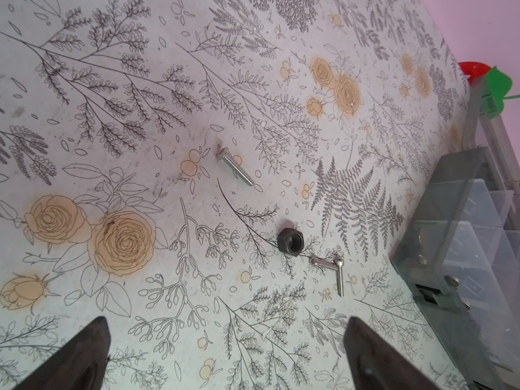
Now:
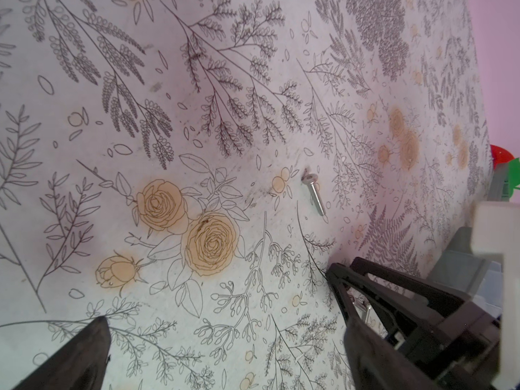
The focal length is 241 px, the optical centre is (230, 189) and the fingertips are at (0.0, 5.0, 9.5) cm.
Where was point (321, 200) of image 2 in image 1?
[244, 171]
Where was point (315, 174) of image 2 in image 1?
[228, 147]
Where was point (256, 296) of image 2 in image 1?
[193, 282]
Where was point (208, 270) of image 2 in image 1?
[128, 269]
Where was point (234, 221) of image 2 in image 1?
[145, 215]
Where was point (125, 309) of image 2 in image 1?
[42, 324]
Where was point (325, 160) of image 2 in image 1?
[240, 130]
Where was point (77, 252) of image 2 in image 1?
out of view
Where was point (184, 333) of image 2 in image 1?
[116, 335]
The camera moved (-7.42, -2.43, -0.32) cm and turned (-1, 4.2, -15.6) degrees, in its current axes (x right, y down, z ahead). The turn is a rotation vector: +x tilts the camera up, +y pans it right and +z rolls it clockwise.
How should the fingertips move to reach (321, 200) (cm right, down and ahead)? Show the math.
Match in image 1: (244, 171)
Lens distortion: small
With the camera's turn undone = (244, 171) rotated by (1, -4.2, 15.6) degrees = (231, 169)
Parallax in x = 231 - 321 = -90 px
Pixels from centre = 231 - 230 = 1 px
Depth = (focal length * move right - pixels from centre * move ahead) / parallax = (241 * (-7.42) - 1 * (-0.32)) / (-90) = (-1788.22 - (-0.32)) / (-90) = -1787.9 / (-90) = 19.9 cm
Right of the camera = (x - centre x) * depth / focal length = (321 - 230) * 19.9 / 241 = 7.5 cm
Down from the camera = (y - centre y) * depth / focal length = (200 - 189) * 19.9 / 241 = 0.9 cm
Offset = (right, down, depth) - fingertips = (7.5, 0.9, 19.9) - (0.0, 5.0, 9.5) = (7.5, -4.1, 10.4) cm
Between the fingers? no
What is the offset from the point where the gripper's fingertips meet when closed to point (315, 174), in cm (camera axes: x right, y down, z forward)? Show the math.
Match in image 1: (228, 147)
Lens distortion: small
With the camera's turn undone = (228, 147) rotated by (1, -4.2, 15.6) degrees = (222, 141)
Parallax in x = 222 - 315 = -93 px
Pixels from centre = 222 - 230 = -8 px
Depth = (focal length * move right - pixels from centre * move ahead) / parallax = (241 * (-7.42) - (-8) * (-0.32)) / (-93) = (-1788.22 - 2.56) / (-93) = -1790.78 / (-93) = 19.3 cm
Right of the camera = (x - centre x) * depth / focal length = (315 - 230) * 19.3 / 241 = 6.8 cm
Down from the camera = (y - centre y) * depth / focal length = (174 - 189) * 19.3 / 241 = -1.2 cm
Offset = (right, down, depth) - fingertips = (6.8, -1.2, 19.3) - (0.0, 5.0, 9.5) = (6.8, -6.2, 9.8) cm
Between the fingers? no
